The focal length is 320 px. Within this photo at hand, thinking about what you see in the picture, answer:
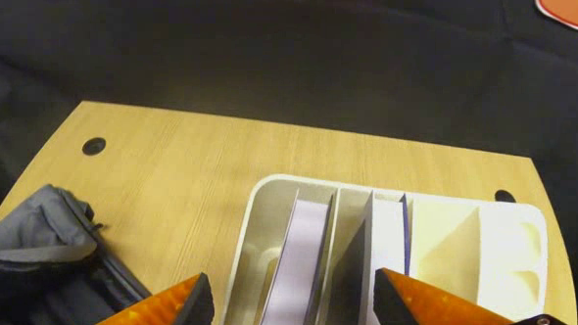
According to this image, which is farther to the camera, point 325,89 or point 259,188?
point 325,89

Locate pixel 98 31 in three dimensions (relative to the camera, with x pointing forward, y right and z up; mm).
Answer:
(455, -331, 266)

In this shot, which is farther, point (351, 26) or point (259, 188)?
point (351, 26)

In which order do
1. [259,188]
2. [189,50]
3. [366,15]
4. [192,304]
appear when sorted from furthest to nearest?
[189,50], [366,15], [259,188], [192,304]

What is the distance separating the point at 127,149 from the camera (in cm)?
56.6

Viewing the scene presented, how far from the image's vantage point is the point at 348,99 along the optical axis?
0.537 m

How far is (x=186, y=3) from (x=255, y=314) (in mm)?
504

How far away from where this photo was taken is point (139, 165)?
538 millimetres

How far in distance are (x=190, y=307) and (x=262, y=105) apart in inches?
19.86

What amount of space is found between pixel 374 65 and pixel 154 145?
42.3cm

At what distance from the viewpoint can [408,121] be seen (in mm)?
558

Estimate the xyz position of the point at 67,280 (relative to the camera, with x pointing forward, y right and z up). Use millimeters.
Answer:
(337, -302, -182)

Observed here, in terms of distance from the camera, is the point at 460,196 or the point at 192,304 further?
the point at 460,196

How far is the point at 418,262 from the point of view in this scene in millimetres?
392

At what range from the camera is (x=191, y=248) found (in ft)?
1.406

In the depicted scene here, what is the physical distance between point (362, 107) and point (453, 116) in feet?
0.557

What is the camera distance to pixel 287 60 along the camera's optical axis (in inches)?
19.25

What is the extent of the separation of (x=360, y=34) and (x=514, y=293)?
0.426 m

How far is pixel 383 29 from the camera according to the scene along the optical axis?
417mm

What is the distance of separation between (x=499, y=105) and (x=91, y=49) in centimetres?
74.8

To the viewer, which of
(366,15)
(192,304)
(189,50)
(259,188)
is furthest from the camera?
(189,50)

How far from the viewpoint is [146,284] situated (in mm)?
384

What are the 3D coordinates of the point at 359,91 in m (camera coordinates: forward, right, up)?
(0.520, 0.118, 0.135)
